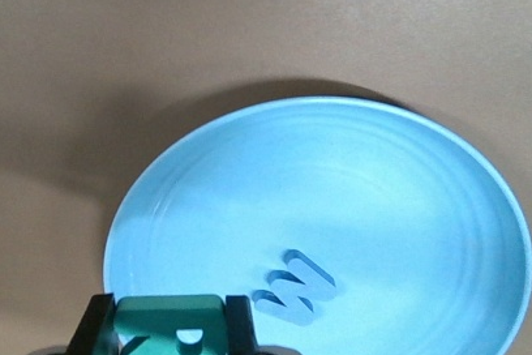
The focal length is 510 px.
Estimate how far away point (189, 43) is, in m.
0.22
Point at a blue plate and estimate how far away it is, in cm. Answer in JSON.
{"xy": [399, 214], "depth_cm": 24.1}
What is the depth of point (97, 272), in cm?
27.1
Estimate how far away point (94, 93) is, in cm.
23.4
